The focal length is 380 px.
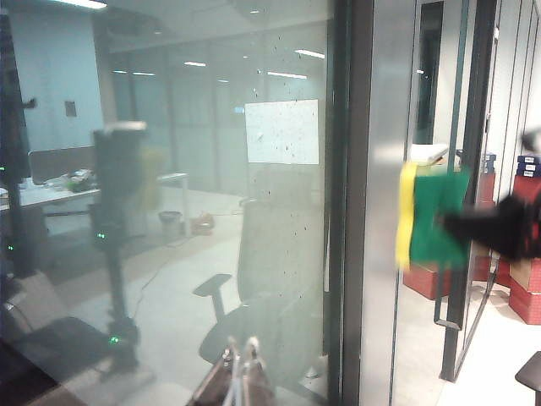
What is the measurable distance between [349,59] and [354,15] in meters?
0.073

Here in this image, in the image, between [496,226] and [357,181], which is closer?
[496,226]

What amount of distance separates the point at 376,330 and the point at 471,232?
1.820 feet

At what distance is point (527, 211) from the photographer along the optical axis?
34.6 centimetres

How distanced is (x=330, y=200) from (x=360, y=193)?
70 mm

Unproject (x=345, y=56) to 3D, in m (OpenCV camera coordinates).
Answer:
(0.126, -0.276, 0.720)

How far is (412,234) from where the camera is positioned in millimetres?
395

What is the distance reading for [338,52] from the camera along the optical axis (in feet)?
2.339

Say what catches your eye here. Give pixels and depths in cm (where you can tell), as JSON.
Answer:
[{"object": "glass", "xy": [280, 211]}, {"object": "sponge", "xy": [427, 215], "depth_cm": 38.9}]

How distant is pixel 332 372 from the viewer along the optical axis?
0.879 metres

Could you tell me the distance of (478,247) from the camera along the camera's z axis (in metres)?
0.376

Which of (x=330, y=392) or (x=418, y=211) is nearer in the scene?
(x=418, y=211)

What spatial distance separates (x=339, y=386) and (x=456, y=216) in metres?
0.637

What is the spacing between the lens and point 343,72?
723 millimetres

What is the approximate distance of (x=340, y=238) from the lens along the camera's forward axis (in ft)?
2.603

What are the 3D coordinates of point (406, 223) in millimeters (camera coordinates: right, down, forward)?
(132, 20, 397)

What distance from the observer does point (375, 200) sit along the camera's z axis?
77.8 centimetres
